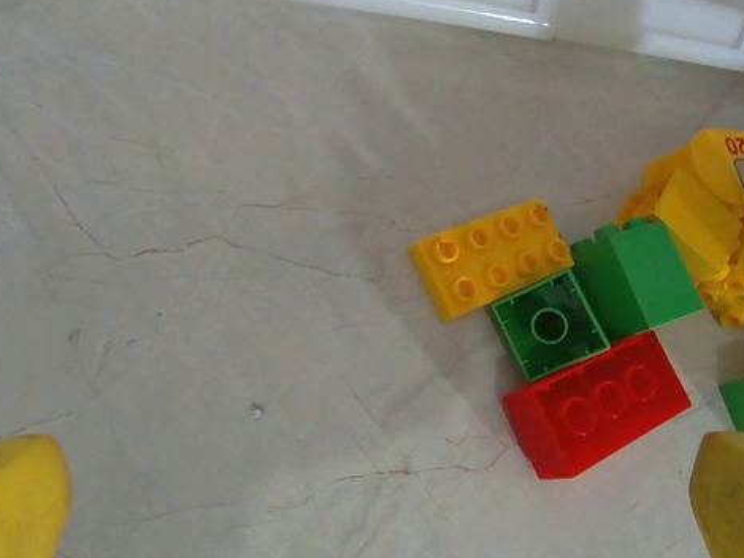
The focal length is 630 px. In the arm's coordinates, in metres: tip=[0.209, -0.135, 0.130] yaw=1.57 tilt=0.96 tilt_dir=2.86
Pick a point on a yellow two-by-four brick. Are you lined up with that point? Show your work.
Yellow two-by-four brick: at (486, 259)
Going straight down, the gripper lands at: (238, 501)
Error right in the picture ≈ 0.084 m
Error up in the picture ≈ 0.085 m
Picture right, in the arm's axes = (cos(yaw), sin(yaw)) = (cos(1.57), sin(1.57)) = (0.001, 1.000)
Picture up, in the arm's axes = (-sin(yaw), cos(yaw)) = (-1.000, 0.001)
Move = error right × picture right + error up × picture up = 0.084 × (0.001, 1.000) + 0.085 × (-1.000, 0.001) = (-0.085, 0.084) m
Goal = tip + move = (0.209, -0.135) + (-0.085, 0.084) = (0.124, -0.051) m
Length of the move = √((-0.085)² + 0.084²) = 0.120 m
Lined up (within 0.02 m)? 0.120 ≥ 0.02, so no
